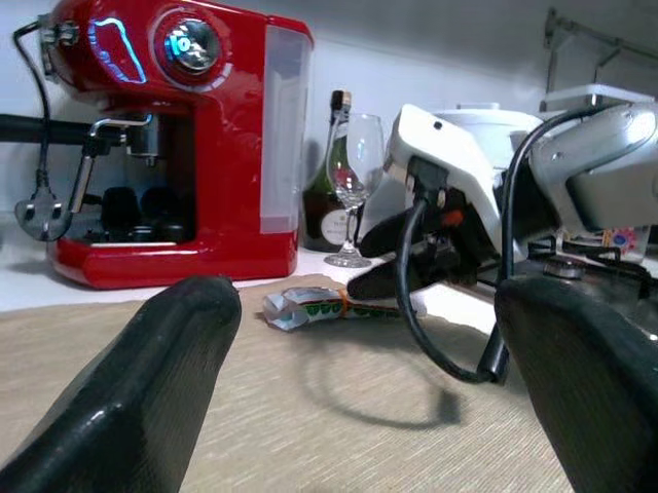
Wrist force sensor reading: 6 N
Pick the farther one: point <102, 288> or point <94, 319>. Reply in plain English.
Answer:
Of point <102, 288> and point <94, 319>, the more remote from the camera is point <102, 288>.
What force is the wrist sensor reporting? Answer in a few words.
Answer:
6 N
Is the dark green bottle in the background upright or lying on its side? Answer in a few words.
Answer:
Standing upright
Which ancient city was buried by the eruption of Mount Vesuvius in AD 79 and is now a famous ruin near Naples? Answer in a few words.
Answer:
Pompeii
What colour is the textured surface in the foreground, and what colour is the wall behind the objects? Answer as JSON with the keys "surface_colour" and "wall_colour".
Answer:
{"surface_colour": "tan", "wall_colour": "white"}
depth from camera for the red coffee machine seen at <176, 134>
Roughly is fine. Reply in plain English.
Answer:
The distance from the camera to the red coffee machine seen at <176, 134> is 46 cm.
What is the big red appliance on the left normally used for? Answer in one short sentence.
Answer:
It is used for making coffee.
